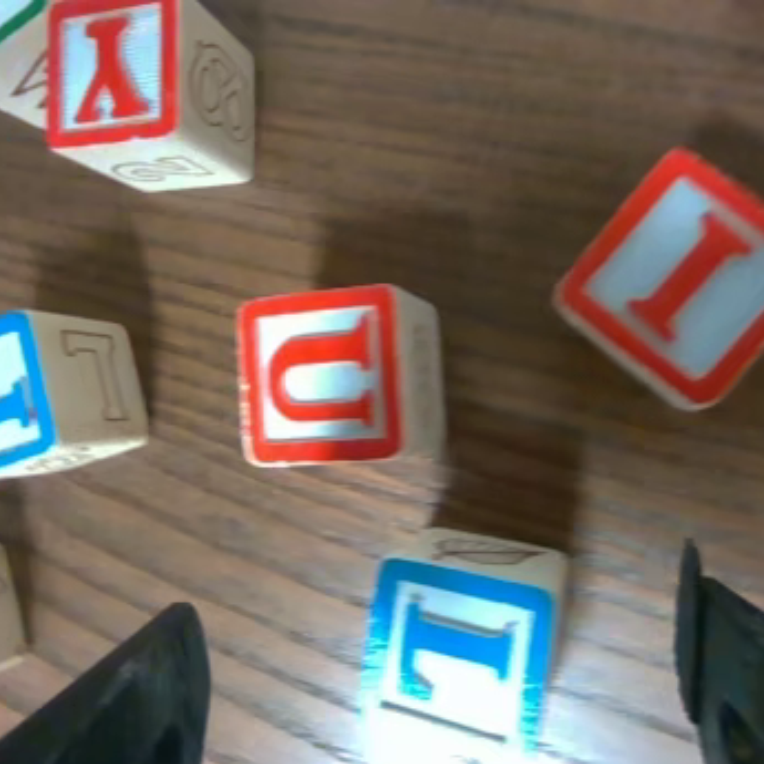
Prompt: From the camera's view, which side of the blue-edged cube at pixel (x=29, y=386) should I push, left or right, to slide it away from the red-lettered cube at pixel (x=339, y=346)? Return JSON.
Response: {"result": "right"}

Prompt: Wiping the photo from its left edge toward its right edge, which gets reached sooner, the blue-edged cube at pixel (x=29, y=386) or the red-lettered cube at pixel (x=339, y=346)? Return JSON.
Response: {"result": "the blue-edged cube"}

